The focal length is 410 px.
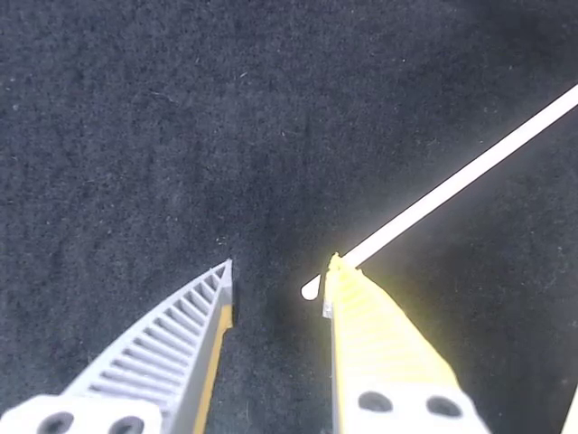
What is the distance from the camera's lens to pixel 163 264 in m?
0.146

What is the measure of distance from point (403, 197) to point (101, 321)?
4.58 inches

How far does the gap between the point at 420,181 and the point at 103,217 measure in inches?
4.55

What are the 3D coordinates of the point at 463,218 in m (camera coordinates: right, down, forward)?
(0.068, 0.002, 0.151)

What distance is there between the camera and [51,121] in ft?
0.490

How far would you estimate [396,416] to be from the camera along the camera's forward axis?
7.1cm

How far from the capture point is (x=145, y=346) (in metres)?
0.093

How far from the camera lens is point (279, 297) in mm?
148

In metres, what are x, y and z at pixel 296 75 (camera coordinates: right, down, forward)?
(0.006, -0.050, 0.152)

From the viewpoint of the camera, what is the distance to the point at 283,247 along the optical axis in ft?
0.488

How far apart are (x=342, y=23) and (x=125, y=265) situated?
119 millimetres

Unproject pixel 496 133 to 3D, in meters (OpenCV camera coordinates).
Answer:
(0.080, -0.029, 0.153)

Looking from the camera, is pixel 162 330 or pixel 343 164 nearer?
pixel 162 330

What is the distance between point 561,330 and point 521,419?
35 mm

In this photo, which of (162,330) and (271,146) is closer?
(162,330)

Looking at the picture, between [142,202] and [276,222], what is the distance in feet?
0.160

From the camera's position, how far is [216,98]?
15.1 centimetres

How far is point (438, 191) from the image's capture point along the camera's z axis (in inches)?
5.97

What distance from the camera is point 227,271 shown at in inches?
4.90

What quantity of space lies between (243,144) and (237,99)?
0.054 ft
